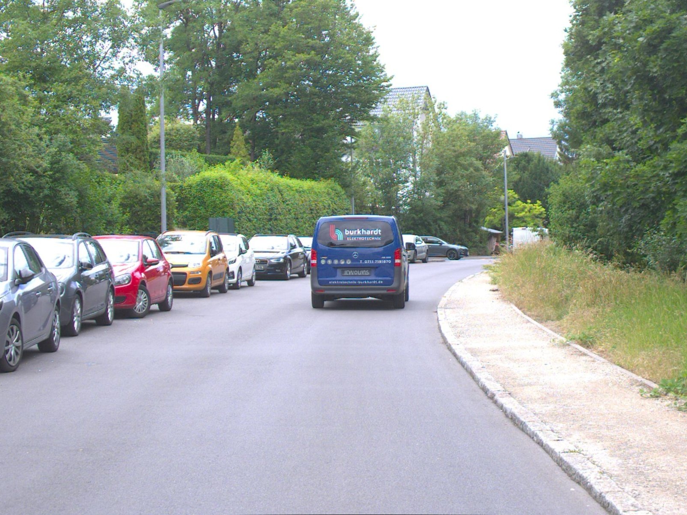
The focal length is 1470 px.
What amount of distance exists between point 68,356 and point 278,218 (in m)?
40.8

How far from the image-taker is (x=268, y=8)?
73.7 metres

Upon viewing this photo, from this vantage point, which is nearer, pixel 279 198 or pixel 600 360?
pixel 600 360

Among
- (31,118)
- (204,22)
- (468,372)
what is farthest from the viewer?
(204,22)

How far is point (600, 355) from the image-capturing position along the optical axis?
16.9 meters

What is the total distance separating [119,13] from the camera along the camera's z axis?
38.9 meters

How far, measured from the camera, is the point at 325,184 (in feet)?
223

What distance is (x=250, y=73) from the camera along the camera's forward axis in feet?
249

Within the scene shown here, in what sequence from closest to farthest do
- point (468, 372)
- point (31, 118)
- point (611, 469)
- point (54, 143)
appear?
point (611, 469), point (468, 372), point (31, 118), point (54, 143)

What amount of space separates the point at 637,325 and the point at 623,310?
2284 mm

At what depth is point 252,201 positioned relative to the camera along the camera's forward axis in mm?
54622

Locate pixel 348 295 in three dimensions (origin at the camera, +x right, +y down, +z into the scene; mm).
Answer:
(99, 716, 28234)

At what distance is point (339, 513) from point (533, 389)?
626cm

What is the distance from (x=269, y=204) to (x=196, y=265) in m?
23.6

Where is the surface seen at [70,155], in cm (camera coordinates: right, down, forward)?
(-651, -242, 3510)

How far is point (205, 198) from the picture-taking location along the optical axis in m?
54.5

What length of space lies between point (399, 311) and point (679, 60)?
7955 millimetres

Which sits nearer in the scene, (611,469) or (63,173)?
(611,469)

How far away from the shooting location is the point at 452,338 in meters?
21.2

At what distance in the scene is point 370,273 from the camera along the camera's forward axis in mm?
28324

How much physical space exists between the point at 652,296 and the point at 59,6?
73.2 ft

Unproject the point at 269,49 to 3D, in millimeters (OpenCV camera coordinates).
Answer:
(-3728, -10341, 73670)

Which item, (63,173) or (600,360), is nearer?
(600,360)
